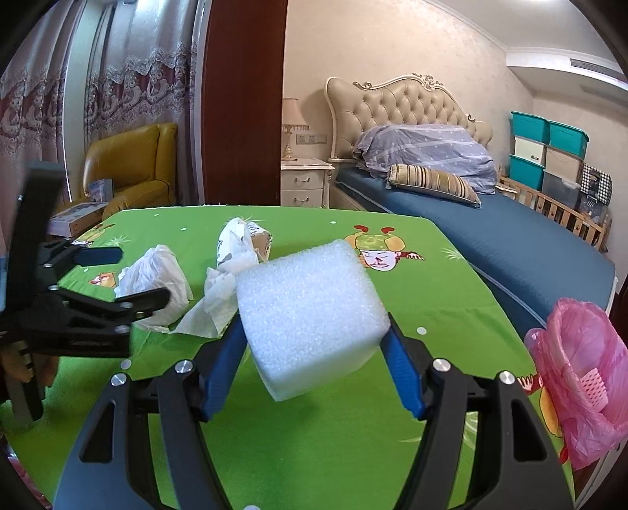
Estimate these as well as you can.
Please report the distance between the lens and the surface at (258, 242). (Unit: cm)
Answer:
It's roughly 26.9 cm from the lens.
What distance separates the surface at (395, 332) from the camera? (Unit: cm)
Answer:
Roughly 9.1 cm from the viewpoint.
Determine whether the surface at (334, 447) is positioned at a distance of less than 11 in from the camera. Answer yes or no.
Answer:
Yes.
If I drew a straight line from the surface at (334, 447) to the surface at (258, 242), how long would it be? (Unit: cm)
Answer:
I get 21.7 cm.
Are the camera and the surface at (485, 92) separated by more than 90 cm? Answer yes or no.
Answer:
Yes.
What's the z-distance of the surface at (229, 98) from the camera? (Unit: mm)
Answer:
That's 626 mm.
